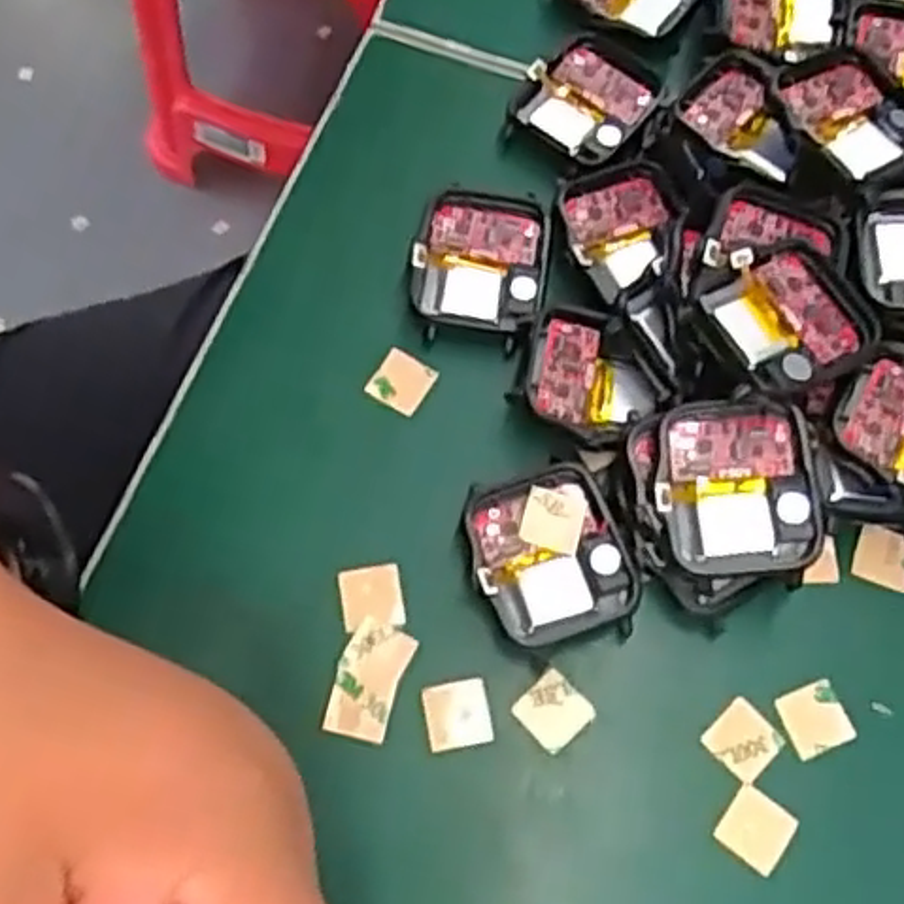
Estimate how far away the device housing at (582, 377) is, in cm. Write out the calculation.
Edge pixels: (535, 321), (624, 437)
Actual span ≈ 3.9 cm
Apparent span = √((624 - 535)² + (437 - 321)²) = 146 px
Focal length ≈ 1120 px
Distance from the camera = focal length × actual span / apparent span = 1120 × 3.9 / 146 = 29.9 cm
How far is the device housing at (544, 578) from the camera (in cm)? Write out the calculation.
Edge pixels: (550, 467), (550, 649)
Actual span ≈ 4.6 cm
Apparent span = 649 - 467 = 182 px
Distance from the camera = focal length × actual span / apparent span = 1120 × 4.6 / 182 = 28.3 cm
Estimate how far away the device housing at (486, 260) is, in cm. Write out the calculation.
Edge pixels: (505, 197), (506, 350)
Actual span ≈ 4.3 cm
Apparent span = √((506 - 505)² + (350 - 197)²) = 153 px
Distance from the camera = focal length × actual span / apparent span = 1120 × 4.3 / 153 = 31.5 cm
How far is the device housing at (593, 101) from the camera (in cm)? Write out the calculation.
Edge pixels: (531, 70), (644, 133)
Actual span ≈ 3.9 cm
Apparent span = √((644 - 531)² + (133 - 70)²) = 129 px
Distance from the camera = focal length × actual span / apparent span = 1120 × 3.9 / 129 = 33.9 cm
